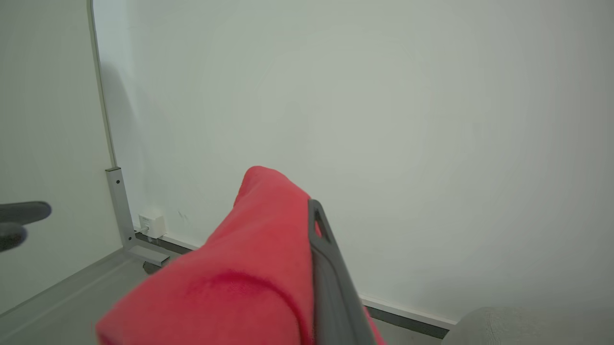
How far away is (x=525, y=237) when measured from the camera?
51.3cm

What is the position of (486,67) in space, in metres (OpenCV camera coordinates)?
(0.362, -0.248, 0.448)

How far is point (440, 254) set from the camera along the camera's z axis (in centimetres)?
59.6

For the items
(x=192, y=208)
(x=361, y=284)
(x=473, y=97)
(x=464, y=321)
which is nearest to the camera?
(x=464, y=321)

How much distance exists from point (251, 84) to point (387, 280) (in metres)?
0.67

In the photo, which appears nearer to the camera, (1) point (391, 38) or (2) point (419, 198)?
(1) point (391, 38)

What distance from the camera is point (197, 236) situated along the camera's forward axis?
0.90 meters

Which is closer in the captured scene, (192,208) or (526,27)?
(526,27)

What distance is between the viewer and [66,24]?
579mm

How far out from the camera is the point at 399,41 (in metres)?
0.49

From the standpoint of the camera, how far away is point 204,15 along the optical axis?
2.040 ft

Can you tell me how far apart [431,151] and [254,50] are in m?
0.51

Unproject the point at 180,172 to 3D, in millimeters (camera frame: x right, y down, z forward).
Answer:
(-447, -68, 831)

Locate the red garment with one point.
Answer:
(249, 268)

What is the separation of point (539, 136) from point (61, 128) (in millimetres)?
1163

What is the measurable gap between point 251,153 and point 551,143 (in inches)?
28.05

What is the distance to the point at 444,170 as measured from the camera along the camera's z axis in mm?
535

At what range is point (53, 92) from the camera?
22.82 inches
